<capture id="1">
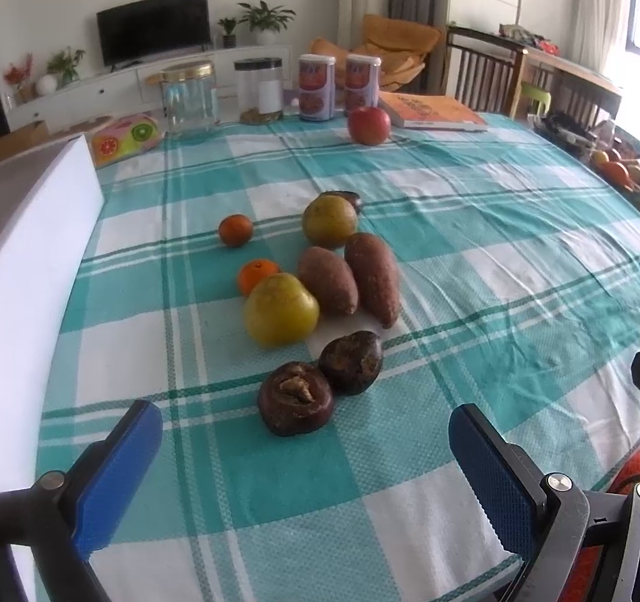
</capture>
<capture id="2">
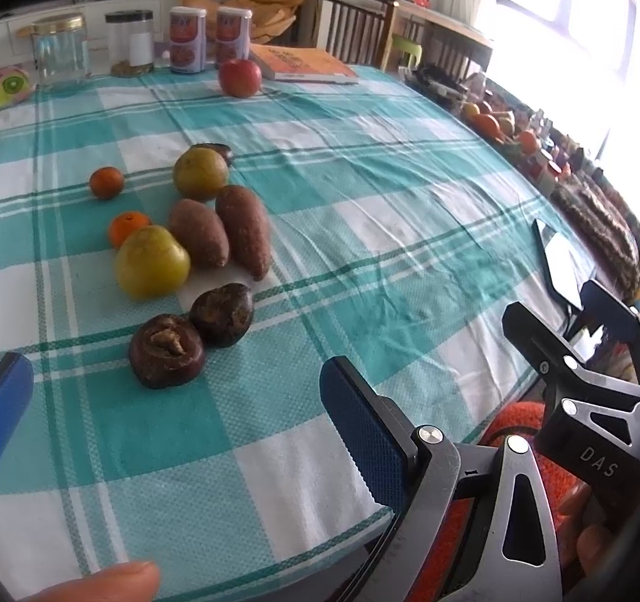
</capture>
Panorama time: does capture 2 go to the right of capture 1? yes
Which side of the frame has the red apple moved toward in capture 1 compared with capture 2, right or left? right
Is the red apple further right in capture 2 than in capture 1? no
